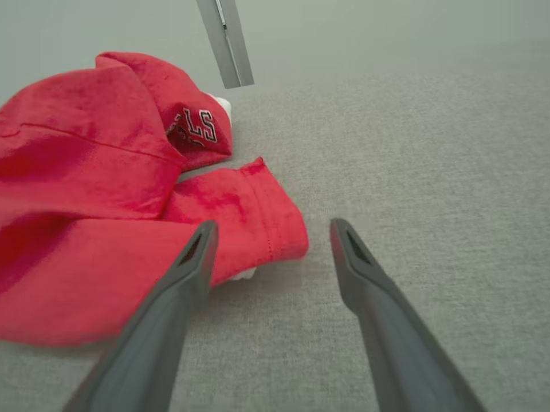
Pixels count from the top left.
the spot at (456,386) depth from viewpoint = 0.053 m.
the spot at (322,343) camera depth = 0.129 m.
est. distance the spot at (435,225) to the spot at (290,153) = 0.114 m.
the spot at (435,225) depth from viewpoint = 0.158 m.
